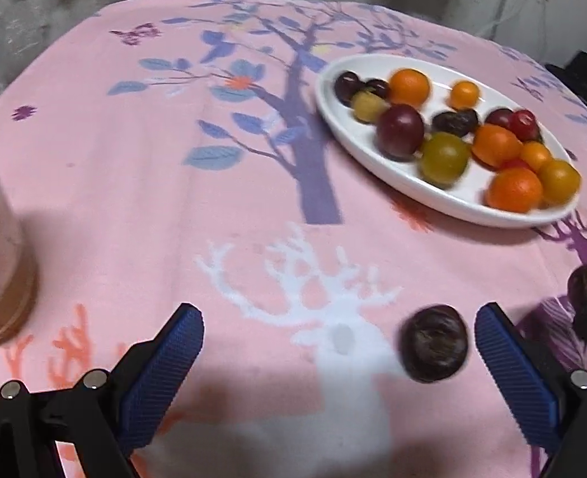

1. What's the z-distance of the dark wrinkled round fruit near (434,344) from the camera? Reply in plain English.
Around 14.6 cm.
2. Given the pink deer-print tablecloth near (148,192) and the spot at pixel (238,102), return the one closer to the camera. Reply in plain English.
The closer one is the pink deer-print tablecloth near (148,192).
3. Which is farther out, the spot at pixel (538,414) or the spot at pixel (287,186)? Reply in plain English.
The spot at pixel (287,186), it's more distant.
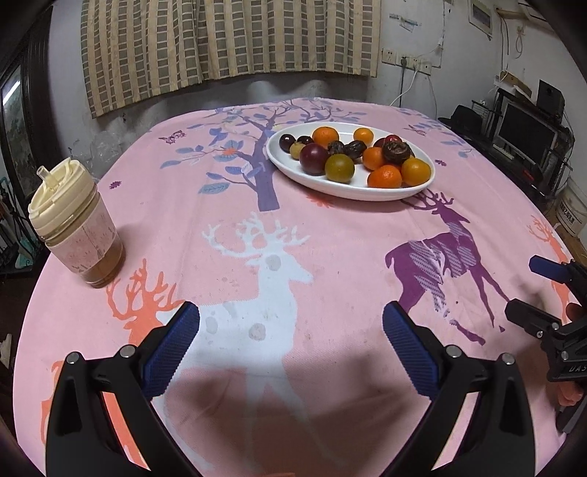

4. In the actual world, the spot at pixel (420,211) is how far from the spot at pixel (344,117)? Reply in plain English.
Roughly 38.4 cm.
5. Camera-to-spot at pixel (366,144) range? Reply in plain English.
Around 36.1 cm.
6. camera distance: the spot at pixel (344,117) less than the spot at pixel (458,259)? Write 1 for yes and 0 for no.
0
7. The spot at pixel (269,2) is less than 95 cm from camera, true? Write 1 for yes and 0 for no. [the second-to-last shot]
1
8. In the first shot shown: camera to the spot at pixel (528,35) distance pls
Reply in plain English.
I'd say 90.3 cm.
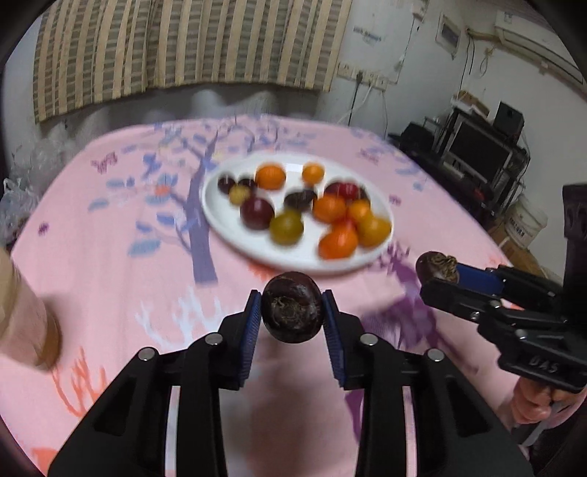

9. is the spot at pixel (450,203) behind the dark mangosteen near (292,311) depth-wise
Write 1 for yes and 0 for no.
1
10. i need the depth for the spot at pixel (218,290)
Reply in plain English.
20.3 cm from the camera.
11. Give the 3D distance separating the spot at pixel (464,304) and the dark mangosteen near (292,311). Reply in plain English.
9.2 cm
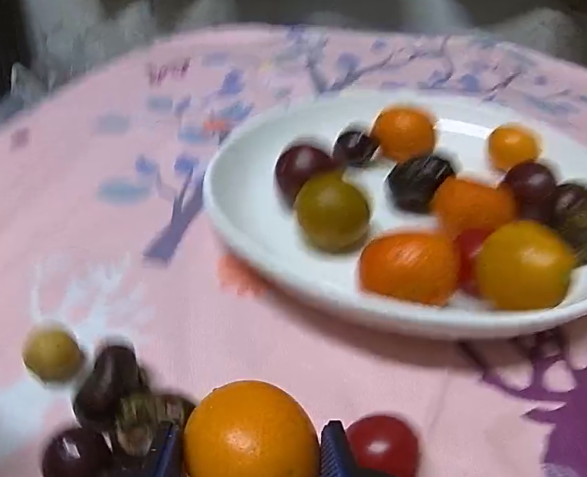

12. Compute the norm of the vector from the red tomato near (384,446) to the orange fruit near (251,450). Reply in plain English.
That's roughly 4.7 cm.
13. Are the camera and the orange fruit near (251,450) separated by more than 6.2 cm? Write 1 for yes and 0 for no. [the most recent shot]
1
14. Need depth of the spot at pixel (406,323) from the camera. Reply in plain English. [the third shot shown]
About 20.9 cm.
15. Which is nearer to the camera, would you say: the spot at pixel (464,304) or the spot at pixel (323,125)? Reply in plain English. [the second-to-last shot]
The spot at pixel (464,304) sits closer.
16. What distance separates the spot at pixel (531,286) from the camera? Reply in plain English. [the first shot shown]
That's 19.1 cm.
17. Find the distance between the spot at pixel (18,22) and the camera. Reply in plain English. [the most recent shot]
It's about 128.6 cm away.
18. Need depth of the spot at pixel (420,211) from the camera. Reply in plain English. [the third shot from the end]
Close to 24.9 cm.
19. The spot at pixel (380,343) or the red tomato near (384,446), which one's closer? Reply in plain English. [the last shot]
The red tomato near (384,446) is closer.
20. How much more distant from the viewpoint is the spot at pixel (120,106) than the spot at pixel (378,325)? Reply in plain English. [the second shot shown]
Approximately 51.4 cm.
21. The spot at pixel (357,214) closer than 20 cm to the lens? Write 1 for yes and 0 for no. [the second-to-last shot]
0
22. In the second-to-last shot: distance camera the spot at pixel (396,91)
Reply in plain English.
102.5 cm.
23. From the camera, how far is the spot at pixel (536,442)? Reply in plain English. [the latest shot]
Its depth is about 15.1 cm.
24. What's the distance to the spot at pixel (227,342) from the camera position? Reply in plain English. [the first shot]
It's roughly 15.5 cm from the lens.
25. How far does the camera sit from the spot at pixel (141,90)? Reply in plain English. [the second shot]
Estimated at 70.5 cm.
